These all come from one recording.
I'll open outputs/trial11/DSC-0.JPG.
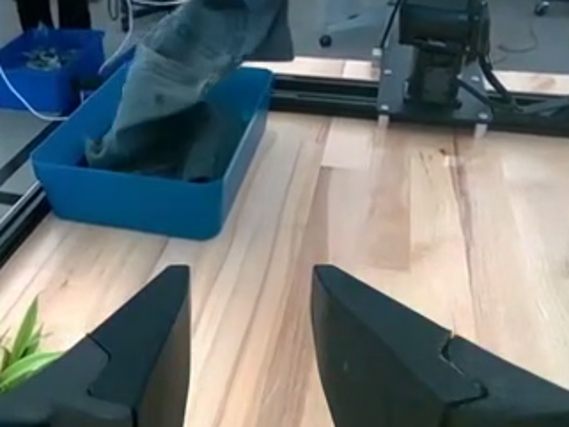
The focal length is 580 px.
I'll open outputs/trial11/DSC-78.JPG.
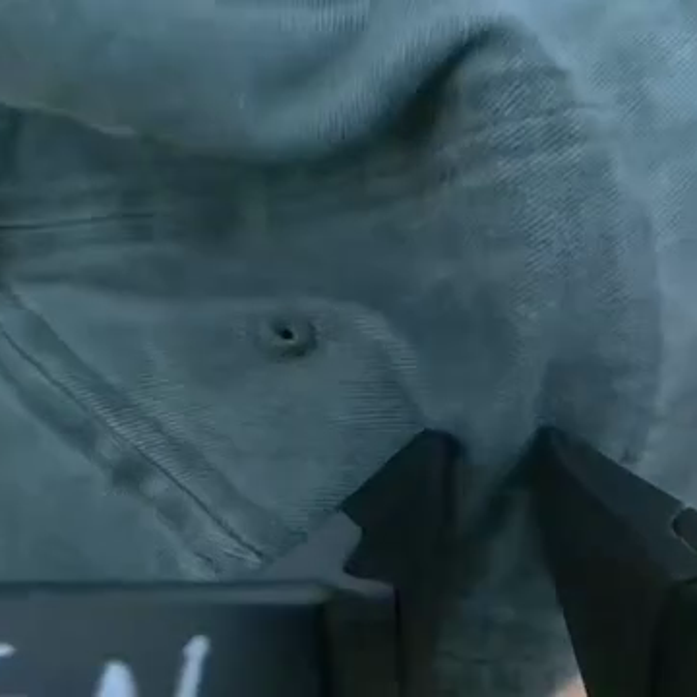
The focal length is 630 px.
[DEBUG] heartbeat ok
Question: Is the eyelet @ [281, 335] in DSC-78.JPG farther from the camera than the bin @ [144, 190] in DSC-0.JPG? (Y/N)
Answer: N.

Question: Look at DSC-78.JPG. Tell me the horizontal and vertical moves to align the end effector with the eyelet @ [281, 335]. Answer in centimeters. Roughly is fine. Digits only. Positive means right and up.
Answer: (-4, 2)

